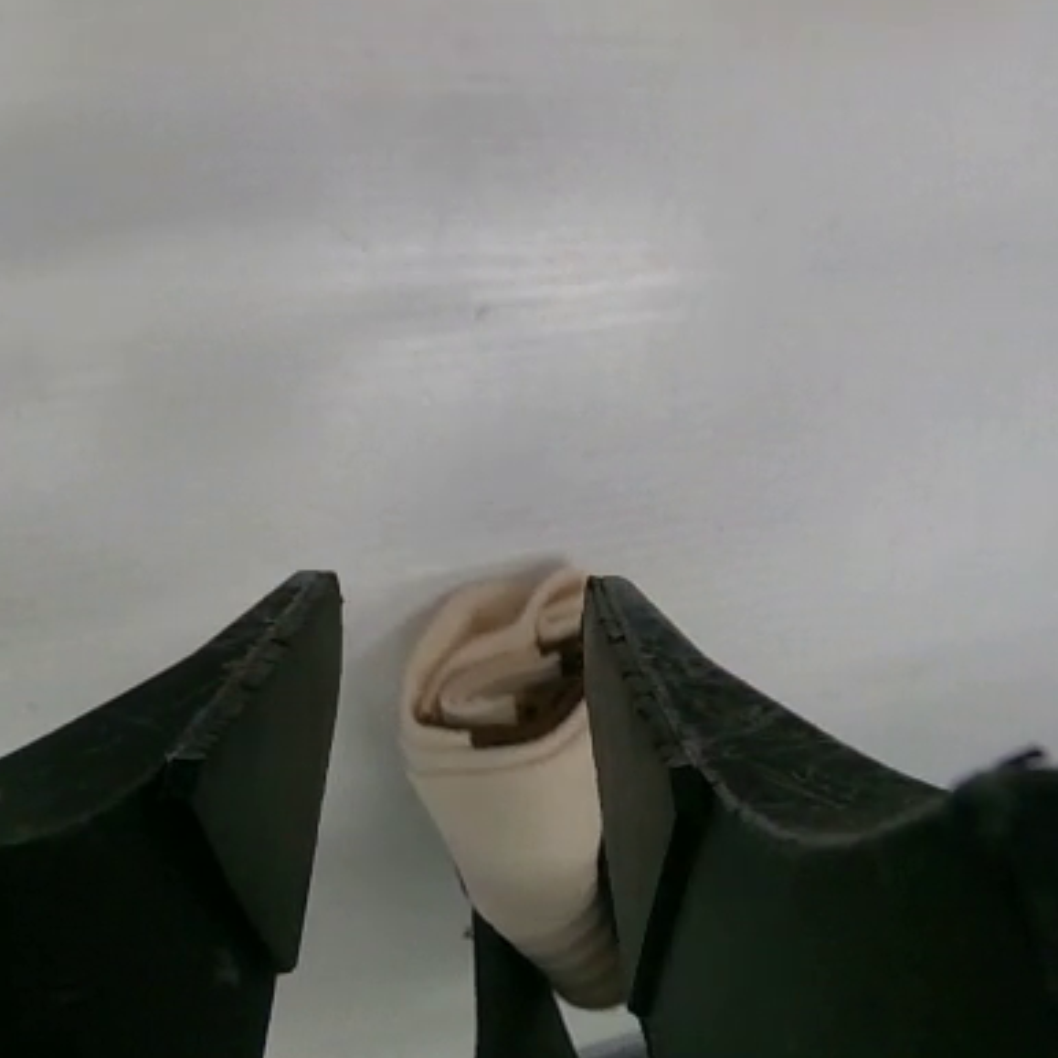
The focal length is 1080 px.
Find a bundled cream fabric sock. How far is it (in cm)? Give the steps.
Position in the image: (497, 727)
Edge pixels: (486, 584), (520, 952)
Apparent span = sqrt((520 - 486)^2 + (952 - 584)^2) = 370 px
Physical span ≈ 8.6 cm
Distance = focal length * physical span / apparent span = 1080 * 8.6 / 370 = 25.1 cm
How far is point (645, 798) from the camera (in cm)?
8.4
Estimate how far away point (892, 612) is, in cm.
31.3
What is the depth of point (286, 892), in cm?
11.0
